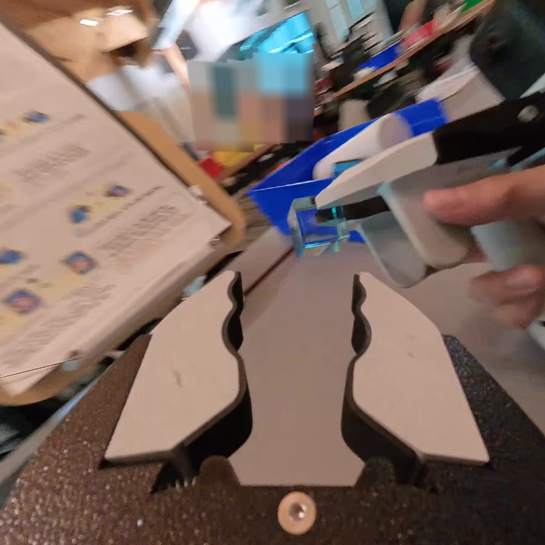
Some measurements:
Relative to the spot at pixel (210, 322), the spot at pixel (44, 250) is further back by 26.2 cm.
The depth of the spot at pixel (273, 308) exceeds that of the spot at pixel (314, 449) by 19.9 cm.
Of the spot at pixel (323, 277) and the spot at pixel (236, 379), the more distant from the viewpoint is the spot at pixel (323, 277).
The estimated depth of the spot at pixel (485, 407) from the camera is 6.3 cm.
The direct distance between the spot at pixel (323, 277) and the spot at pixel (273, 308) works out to 7.8 cm.
